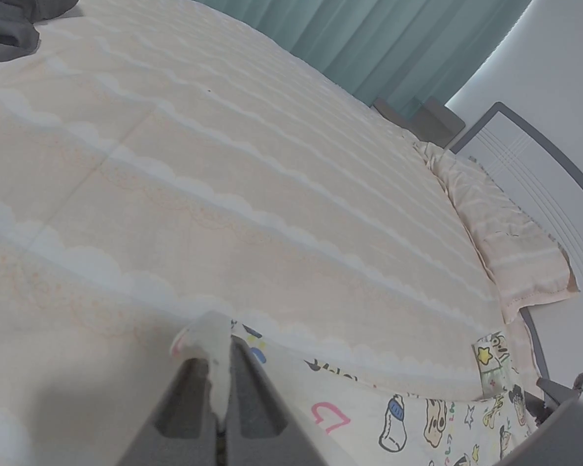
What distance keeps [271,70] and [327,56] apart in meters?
0.870

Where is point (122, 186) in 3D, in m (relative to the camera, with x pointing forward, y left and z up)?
(0.119, 0.093, 0.025)

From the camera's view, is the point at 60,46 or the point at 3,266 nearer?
the point at 3,266

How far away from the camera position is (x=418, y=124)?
137.5 centimetres

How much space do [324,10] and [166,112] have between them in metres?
1.217

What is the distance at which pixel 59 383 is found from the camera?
0.059m

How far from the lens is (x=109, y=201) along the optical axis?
109mm

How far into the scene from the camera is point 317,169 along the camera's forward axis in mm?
287

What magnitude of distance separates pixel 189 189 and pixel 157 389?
0.115 meters

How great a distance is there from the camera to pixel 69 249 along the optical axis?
84 millimetres

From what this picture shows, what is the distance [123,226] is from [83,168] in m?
0.046

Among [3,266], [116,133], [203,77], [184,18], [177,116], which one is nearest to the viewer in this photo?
[3,266]

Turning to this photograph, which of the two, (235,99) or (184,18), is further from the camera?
(184,18)

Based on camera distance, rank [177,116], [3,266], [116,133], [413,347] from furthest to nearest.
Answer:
[413,347], [177,116], [116,133], [3,266]

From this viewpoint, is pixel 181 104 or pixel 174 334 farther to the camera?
pixel 181 104

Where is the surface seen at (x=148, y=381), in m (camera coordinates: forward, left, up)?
(0.082, 0.052, -0.060)

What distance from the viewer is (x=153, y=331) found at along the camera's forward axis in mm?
94

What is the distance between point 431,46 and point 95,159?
164.5 centimetres

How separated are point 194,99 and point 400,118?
1.447 meters

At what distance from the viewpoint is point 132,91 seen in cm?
16.9

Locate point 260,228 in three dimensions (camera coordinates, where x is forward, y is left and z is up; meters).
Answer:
(0.172, 0.021, 0.003)

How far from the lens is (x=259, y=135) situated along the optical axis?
0.828ft

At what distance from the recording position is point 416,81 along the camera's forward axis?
1296 millimetres
